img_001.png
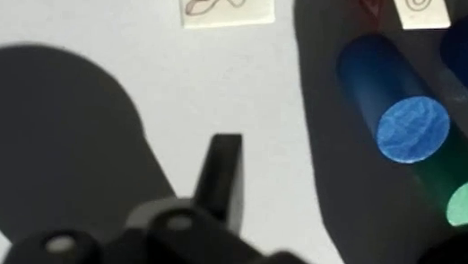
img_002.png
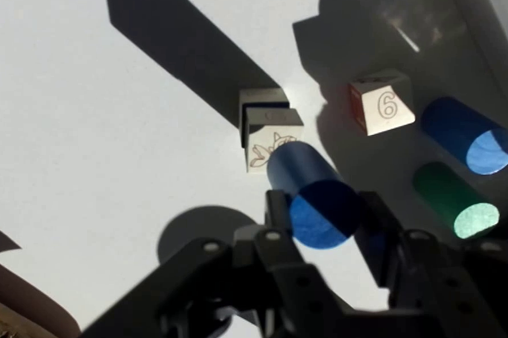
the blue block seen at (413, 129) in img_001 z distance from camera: 0.245 metres.
